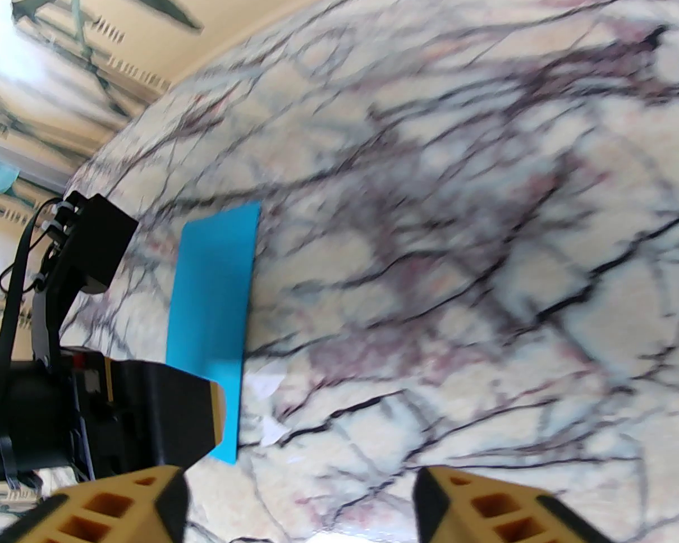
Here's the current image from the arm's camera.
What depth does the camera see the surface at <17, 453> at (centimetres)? Approx. 9.5 cm
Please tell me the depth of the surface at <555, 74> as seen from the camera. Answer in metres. Approx. 0.185 m
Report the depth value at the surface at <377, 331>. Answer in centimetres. Approx. 21.0 cm
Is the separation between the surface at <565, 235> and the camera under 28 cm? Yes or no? Yes
